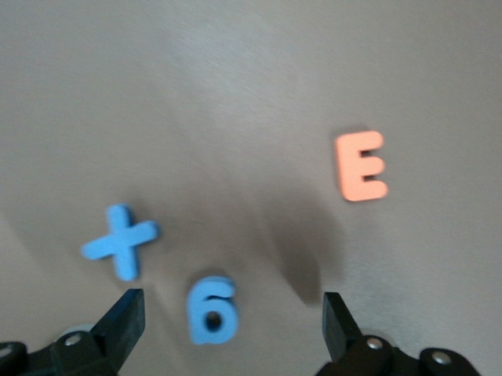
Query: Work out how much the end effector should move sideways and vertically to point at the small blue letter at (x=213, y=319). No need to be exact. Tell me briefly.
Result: Just 0.01 metres to the left and 0.00 metres down.
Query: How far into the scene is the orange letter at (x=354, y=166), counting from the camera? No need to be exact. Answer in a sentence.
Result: The depth is 0.14 metres.
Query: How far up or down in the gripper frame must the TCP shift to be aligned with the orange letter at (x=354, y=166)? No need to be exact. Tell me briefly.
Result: Target offset 0.08 metres up.
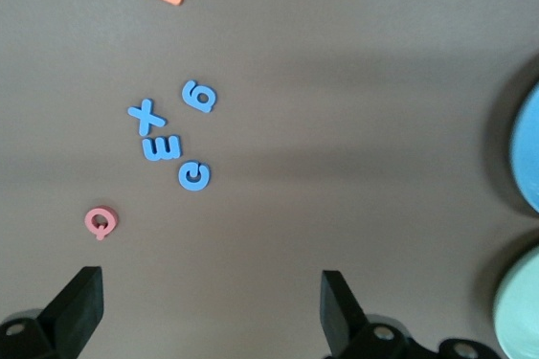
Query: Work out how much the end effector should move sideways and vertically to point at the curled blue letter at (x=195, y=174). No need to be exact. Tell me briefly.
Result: Just 0.03 metres to the left and 0.01 metres up.
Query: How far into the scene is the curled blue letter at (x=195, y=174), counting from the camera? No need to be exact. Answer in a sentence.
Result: The depth is 0.39 metres.
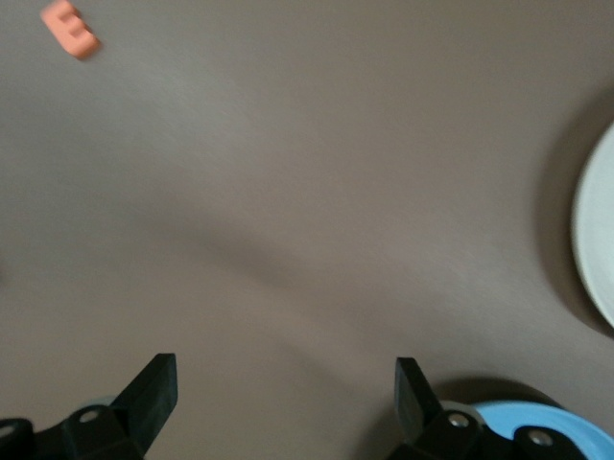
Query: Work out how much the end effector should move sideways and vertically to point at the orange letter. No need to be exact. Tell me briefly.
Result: Just 0.15 metres to the left and 0.20 metres up.
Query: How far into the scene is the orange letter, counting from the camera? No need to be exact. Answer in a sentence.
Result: The depth is 0.24 metres.
